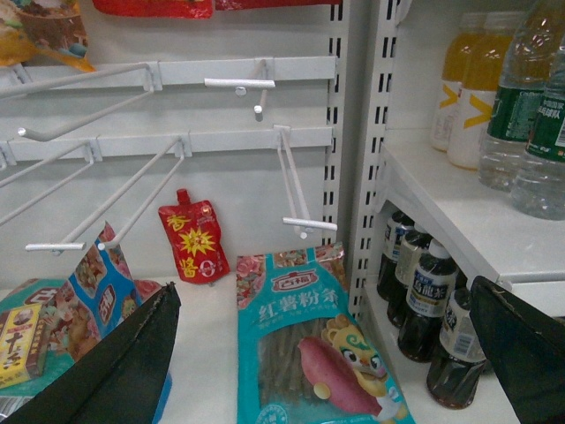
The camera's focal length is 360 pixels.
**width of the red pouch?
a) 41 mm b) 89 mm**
b)

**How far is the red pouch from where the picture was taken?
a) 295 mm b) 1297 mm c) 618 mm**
c)

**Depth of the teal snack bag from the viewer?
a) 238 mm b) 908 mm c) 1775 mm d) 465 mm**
d)

